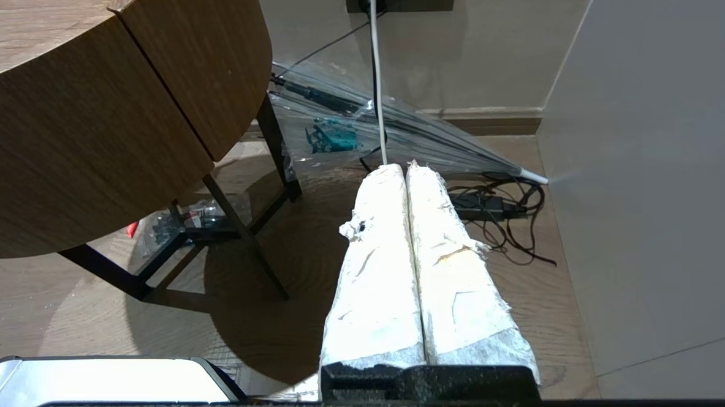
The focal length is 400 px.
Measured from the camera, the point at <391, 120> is 79 centimeters away.
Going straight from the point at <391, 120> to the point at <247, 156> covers 36 centimeters.
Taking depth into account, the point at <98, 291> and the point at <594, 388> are 92 centimeters apart.
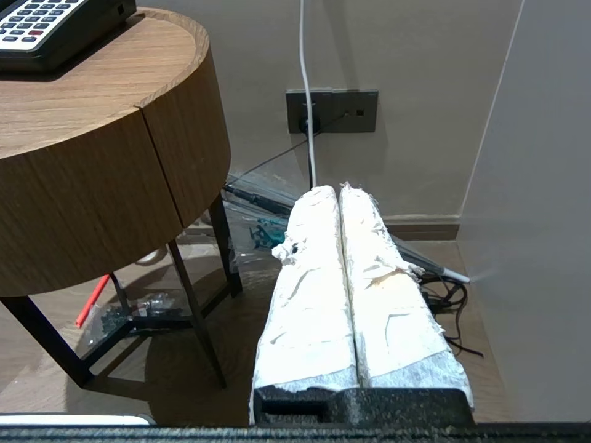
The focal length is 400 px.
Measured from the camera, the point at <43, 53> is 41 centimeters away.
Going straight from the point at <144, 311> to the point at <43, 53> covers 61 centimeters.
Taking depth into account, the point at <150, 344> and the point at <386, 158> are 64 centimeters apart.
